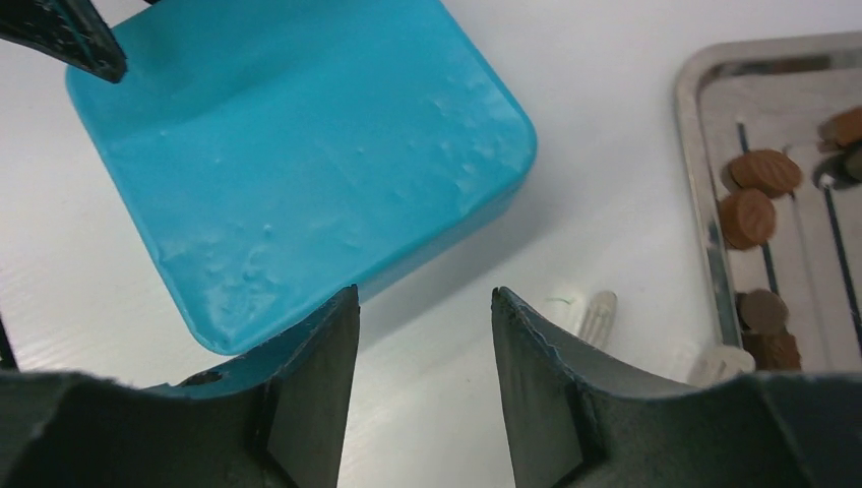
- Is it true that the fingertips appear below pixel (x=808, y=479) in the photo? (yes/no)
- no
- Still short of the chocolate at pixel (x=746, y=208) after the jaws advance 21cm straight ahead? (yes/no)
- no
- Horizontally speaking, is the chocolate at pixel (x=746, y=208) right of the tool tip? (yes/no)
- yes
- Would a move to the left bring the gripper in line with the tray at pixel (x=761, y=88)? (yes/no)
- no
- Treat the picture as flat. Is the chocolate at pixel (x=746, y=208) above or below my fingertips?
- above
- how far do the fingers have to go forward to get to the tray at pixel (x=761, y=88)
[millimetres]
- 173mm
